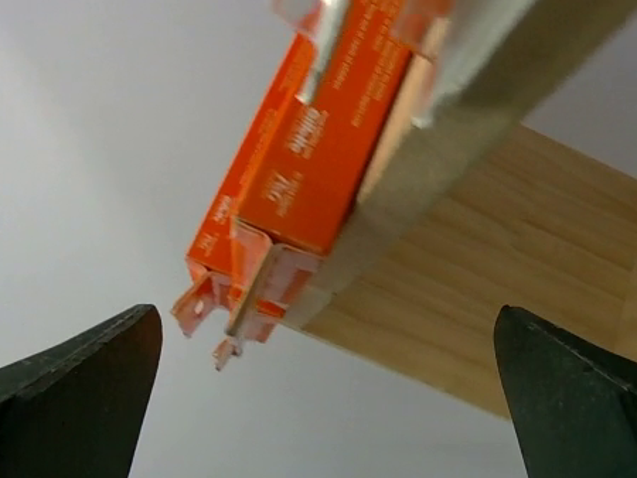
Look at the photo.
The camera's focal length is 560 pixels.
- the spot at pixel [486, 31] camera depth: 2.4 in
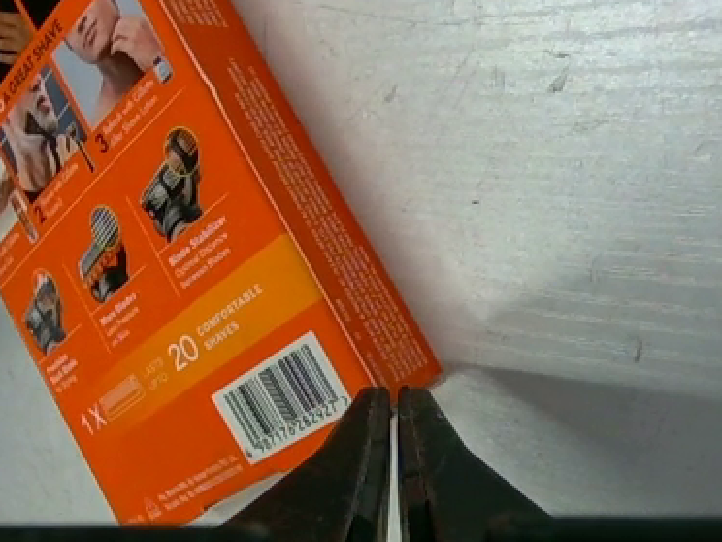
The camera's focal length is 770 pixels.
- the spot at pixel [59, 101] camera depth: 7.2 in
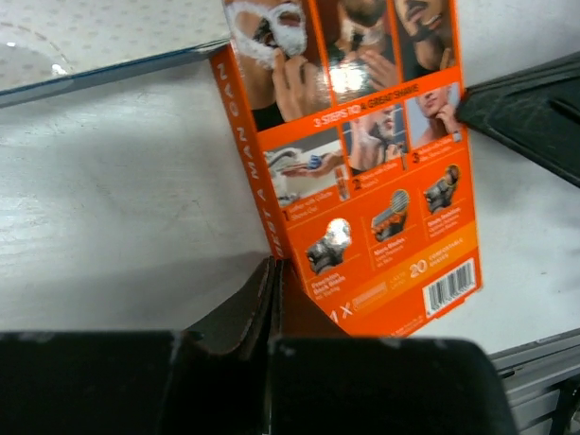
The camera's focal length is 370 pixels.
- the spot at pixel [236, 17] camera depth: 4.2 in
